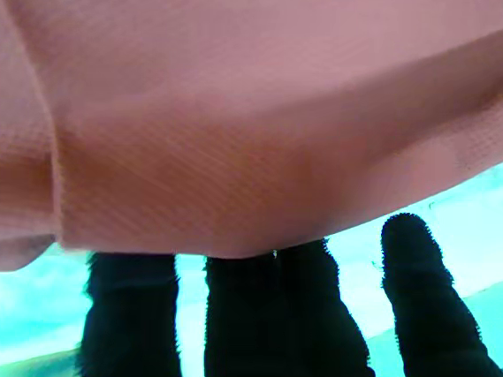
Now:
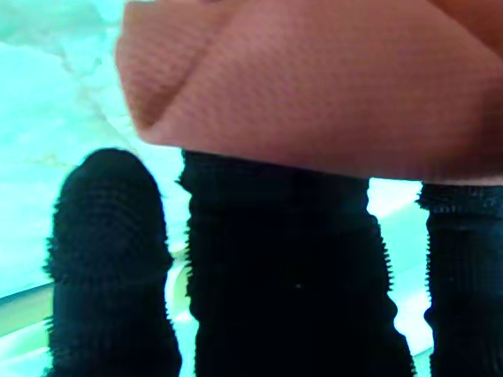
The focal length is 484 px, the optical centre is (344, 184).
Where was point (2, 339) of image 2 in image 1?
out of view
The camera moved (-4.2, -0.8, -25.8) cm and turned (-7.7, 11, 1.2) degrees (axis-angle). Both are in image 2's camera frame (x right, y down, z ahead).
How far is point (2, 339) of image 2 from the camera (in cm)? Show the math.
Match in image 1: out of view, so can't triangulate
Estimated depth ≈ 43.7 cm
